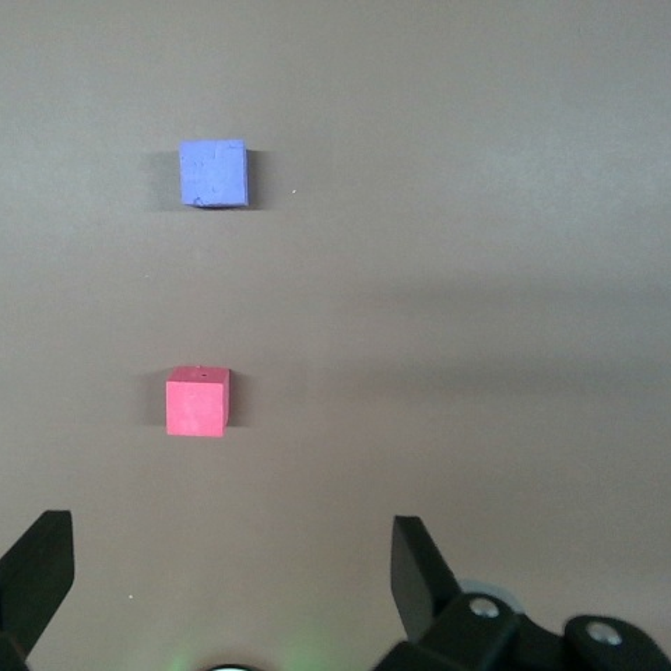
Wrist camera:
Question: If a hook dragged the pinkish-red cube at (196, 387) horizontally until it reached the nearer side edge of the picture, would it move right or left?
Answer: Left.

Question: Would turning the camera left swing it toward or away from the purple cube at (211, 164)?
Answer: Toward.

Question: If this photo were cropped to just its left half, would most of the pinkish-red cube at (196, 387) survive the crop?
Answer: Yes.

